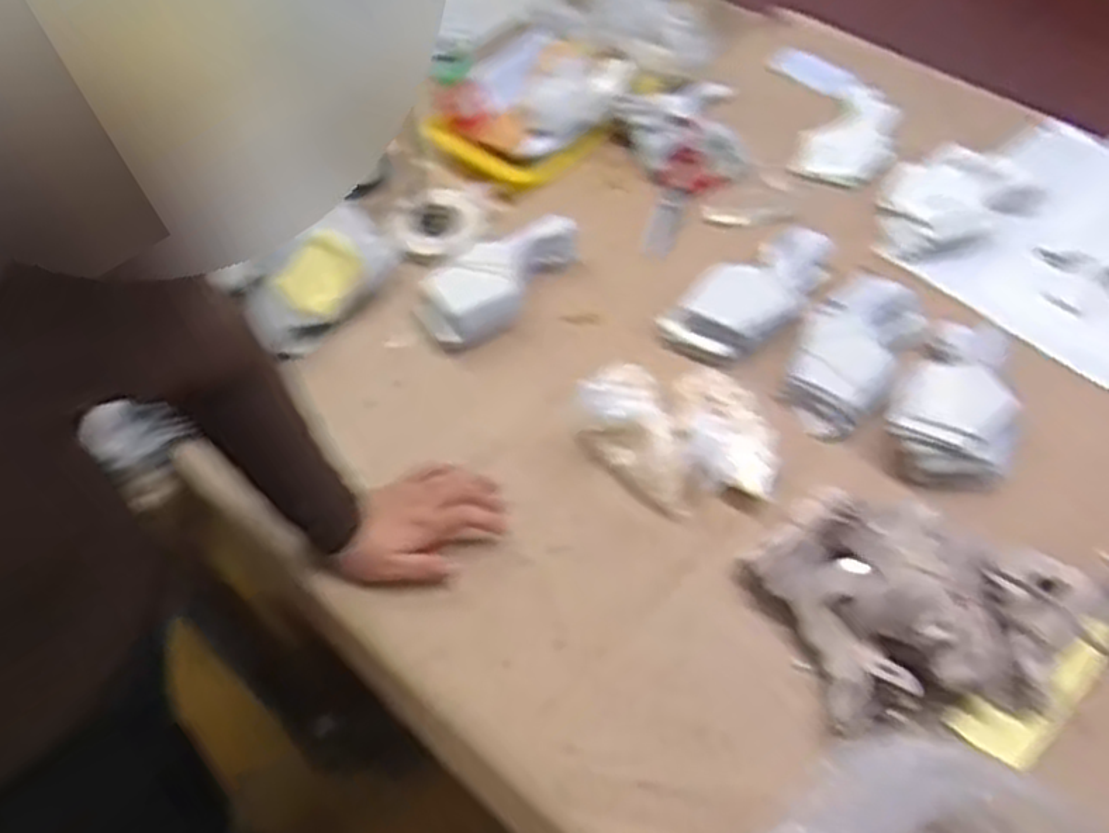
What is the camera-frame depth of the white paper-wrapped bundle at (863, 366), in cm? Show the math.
Edges: (894, 280), (805, 430)
Actual size across the view ≈ 16.7 cm
Apparent size = √((894 - 805)² + (430 - 280)²) = 174 px
Focal length ≈ 1070 px
Distance from the camera = focal length · actual size / apparent size = 1070 · 16.7 / 174 = 102.7 cm
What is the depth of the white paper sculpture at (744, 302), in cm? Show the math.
Edges: (680, 350), (825, 234)
Actual size across the view ≈ 18.5 cm
Apparent size = √((825 - 680)² + (350 - 234)²) = 186 px
Distance from the camera = focal length · actual size / apparent size = 1070 · 18.5 / 186 = 106.4 cm
